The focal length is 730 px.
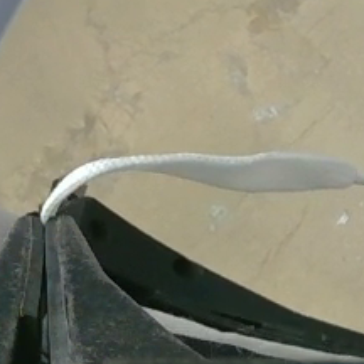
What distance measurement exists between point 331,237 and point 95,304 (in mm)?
325

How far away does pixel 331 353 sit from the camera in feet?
0.797

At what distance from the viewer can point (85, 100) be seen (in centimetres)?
57.9

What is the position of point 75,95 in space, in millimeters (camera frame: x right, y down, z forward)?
(-89, -71, 589)

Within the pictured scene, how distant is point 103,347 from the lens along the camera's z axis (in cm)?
8.1

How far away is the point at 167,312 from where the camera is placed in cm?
24.2

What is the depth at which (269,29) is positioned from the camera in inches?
18.62

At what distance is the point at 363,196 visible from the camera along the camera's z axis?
403 millimetres

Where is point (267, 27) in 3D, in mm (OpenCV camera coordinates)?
(51, -98, 474)

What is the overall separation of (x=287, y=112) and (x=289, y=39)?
0.047 meters

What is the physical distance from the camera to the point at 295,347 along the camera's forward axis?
24.2 cm

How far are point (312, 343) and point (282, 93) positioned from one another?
0.769 feet

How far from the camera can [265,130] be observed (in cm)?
45.6
